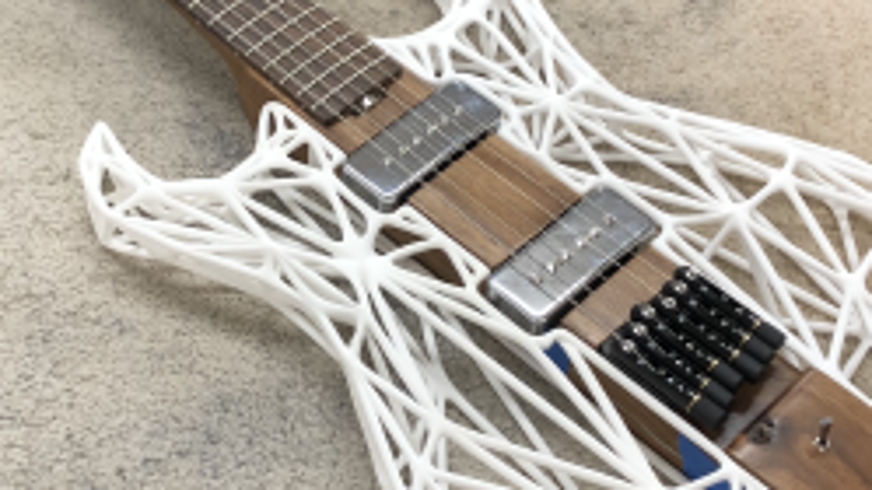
What is the maximum extent of the chrome hardware at 569,257, in cm? Answer: approx. 8.3 cm
Determine whether the guitar bridge is wider than 10 cm. Answer: no
From the camera, how far is the guitar bridge, in cm? Answer: approx. 76.5 cm
